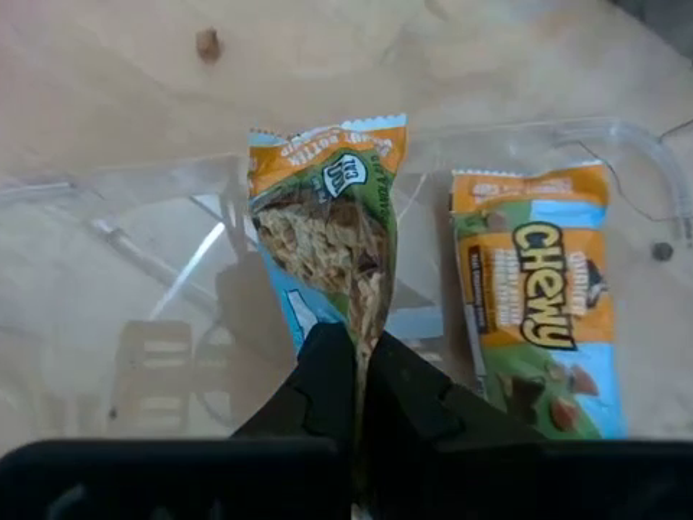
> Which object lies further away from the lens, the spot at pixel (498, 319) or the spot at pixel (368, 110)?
the spot at pixel (368, 110)
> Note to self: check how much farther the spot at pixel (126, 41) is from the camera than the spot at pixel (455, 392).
about 2.5 inches
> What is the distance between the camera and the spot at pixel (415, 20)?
about 5.9 inches
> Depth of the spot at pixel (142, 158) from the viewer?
about 5.3 inches
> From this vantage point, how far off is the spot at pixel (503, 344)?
about 4.7 inches
